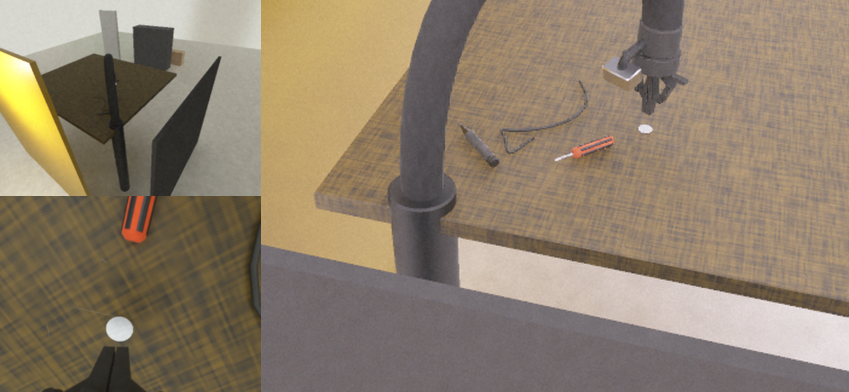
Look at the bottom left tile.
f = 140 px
From the lens, the coin at pixel (119, 328) is about 11.2 cm away.
The distance from the camera to the spot at (74, 249) comes out to 10.0 cm.
The range from the camera to the spot at (77, 207) is 9.3 cm.
The distance from the camera to the spot at (56, 255) comes out to 10.1 cm.
As the crow flies, the spot at (74, 249) to the spot at (47, 354) is 9.2 cm.
